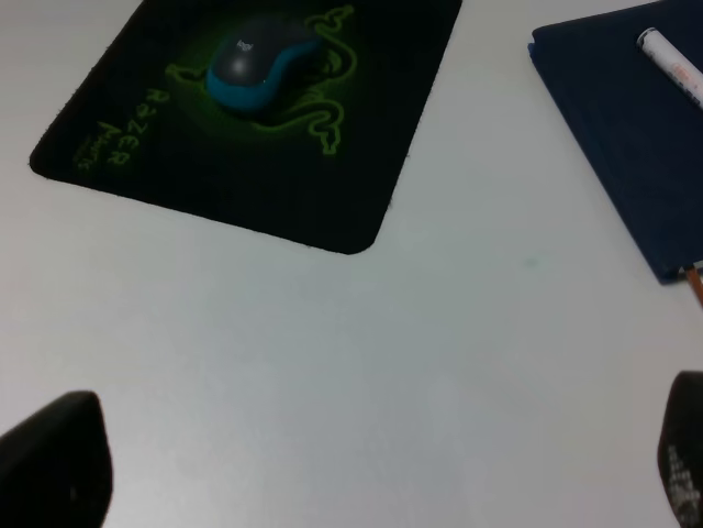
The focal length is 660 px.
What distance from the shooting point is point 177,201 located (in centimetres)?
43.5

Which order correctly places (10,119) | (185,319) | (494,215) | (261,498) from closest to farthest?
(261,498)
(185,319)
(494,215)
(10,119)

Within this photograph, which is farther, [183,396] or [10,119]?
[10,119]

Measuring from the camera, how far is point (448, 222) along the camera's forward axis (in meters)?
0.417

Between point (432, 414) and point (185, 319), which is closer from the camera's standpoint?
point (432, 414)

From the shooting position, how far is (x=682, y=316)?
0.380 m

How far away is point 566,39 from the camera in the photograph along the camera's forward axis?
47.9 centimetres

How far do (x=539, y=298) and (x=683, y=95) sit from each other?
181 millimetres

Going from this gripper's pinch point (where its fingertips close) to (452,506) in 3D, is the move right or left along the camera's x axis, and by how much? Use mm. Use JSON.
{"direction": "right", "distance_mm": 43}

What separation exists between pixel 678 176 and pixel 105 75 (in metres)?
0.402

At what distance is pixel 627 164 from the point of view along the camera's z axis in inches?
16.63

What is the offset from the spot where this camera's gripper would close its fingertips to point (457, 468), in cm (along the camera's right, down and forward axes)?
(4.7, 7.1, 21.7)

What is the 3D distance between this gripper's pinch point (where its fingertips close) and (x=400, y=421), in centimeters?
23.7

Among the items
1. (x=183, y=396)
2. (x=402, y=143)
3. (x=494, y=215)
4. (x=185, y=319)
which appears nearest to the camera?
(x=183, y=396)

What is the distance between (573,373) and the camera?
0.364m

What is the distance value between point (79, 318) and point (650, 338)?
327mm

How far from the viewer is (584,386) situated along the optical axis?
1.182 feet

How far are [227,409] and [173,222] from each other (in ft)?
0.437

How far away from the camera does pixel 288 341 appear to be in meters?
0.380

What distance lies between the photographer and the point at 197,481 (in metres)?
0.343

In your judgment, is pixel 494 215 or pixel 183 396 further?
pixel 494 215

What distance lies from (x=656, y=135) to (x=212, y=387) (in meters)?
0.316

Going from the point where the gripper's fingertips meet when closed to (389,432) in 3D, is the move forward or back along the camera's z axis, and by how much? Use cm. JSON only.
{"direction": "forward", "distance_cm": 22.7}

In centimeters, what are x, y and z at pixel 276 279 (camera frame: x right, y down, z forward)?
(-4.9, 0.7, 40.2)

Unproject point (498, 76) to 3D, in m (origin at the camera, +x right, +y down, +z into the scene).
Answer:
(0.101, -0.138, 0.482)

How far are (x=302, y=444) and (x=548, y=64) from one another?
0.311 meters

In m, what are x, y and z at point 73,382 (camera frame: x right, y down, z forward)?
(-0.159, 0.064, 0.375)
